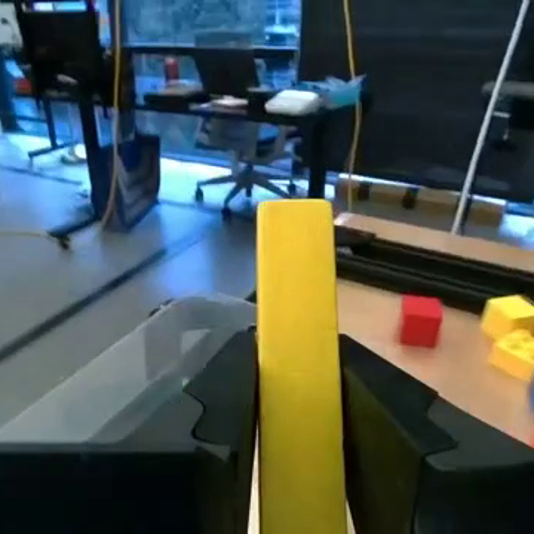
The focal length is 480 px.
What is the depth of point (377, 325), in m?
0.417
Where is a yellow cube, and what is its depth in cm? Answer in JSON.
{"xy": [512, 313], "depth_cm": 38.0}
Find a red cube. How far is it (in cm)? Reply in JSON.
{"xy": [423, 309], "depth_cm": 38.8}
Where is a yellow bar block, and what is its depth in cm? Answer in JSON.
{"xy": [297, 327], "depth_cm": 9.1}
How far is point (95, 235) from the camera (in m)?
2.706
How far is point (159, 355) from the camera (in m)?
0.348
